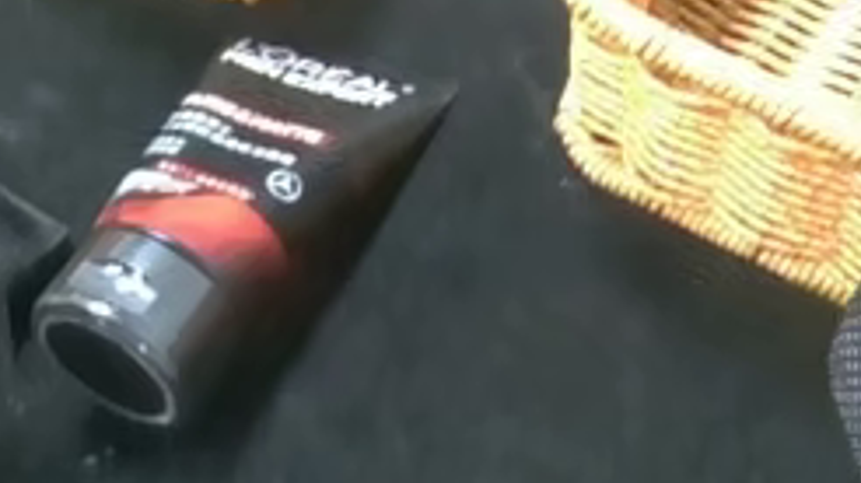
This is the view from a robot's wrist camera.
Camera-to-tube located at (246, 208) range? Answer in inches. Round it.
About 11 in
